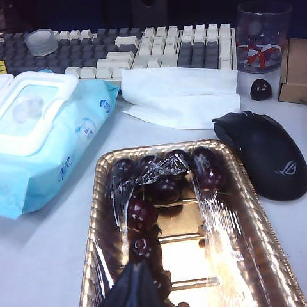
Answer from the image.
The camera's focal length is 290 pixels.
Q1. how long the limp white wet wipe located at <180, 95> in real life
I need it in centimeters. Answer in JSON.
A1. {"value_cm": 15.4}

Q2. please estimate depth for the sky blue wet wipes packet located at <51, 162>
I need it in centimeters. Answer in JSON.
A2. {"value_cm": 27.1}

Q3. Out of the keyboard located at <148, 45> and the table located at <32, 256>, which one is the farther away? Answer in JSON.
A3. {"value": "keyboard"}

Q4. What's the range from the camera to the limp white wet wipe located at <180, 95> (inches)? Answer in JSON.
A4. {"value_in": 15.1}

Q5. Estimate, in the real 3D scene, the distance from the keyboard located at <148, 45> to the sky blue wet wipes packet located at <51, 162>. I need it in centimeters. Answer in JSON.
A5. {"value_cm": 26.5}

